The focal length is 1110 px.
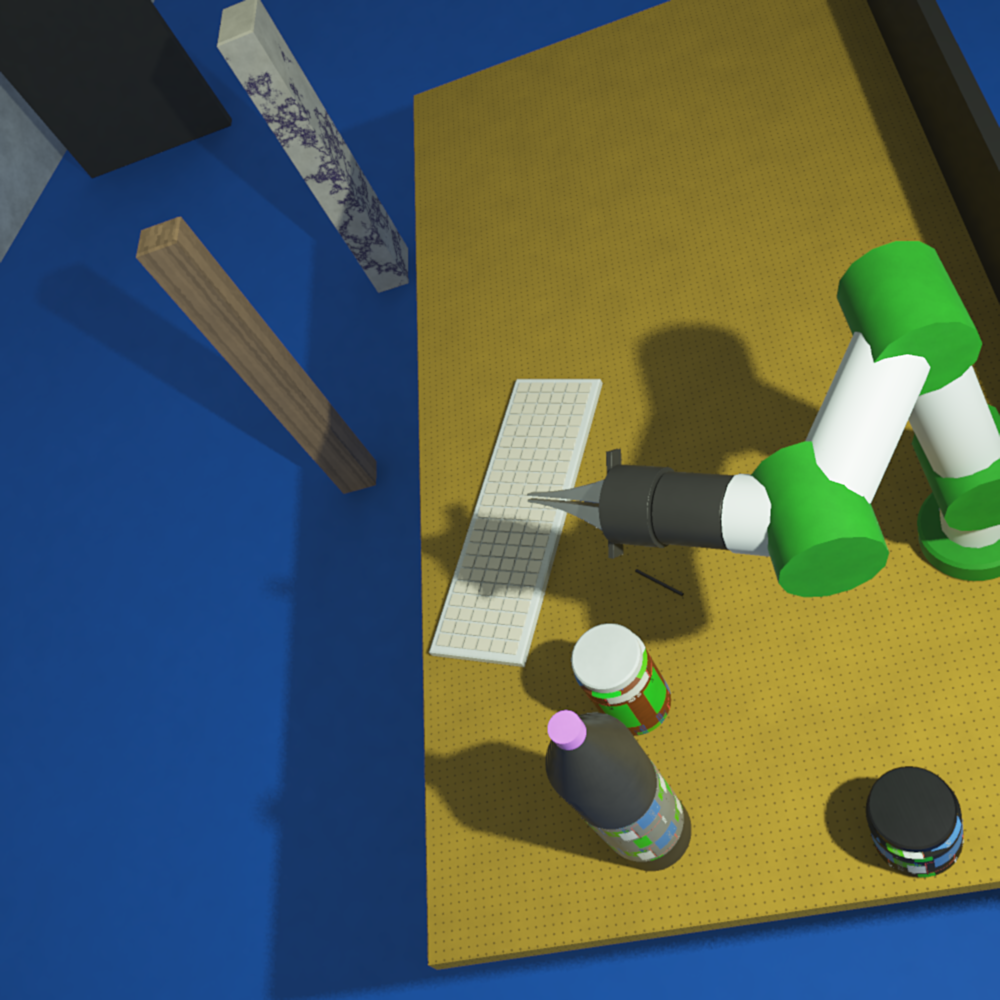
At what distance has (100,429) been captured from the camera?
3123 mm

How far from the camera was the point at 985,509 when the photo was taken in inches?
43.80

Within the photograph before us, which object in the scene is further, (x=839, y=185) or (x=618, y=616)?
(x=839, y=185)

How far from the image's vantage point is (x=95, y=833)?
2.393 metres

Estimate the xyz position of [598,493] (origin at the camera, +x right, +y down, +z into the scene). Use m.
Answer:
(0.092, -0.006, 1.028)

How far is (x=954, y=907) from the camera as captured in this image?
1.732m

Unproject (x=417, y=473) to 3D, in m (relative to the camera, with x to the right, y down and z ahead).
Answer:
(-0.195, -0.063, 2.610)

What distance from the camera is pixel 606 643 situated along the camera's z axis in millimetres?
1185

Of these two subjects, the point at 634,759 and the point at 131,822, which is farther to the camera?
the point at 131,822

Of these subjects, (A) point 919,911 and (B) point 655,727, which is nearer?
(B) point 655,727

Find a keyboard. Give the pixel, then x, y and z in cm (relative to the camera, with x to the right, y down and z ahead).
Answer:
(514,527), at (1.9, 3.6, 146.2)

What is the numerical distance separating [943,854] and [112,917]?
71.17 inches

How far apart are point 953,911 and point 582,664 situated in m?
0.951

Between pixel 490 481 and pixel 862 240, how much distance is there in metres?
0.614

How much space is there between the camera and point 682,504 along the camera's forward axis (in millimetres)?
962

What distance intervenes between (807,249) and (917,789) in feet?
2.671

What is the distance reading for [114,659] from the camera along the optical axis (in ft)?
8.665

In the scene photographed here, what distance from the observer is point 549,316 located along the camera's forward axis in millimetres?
1668
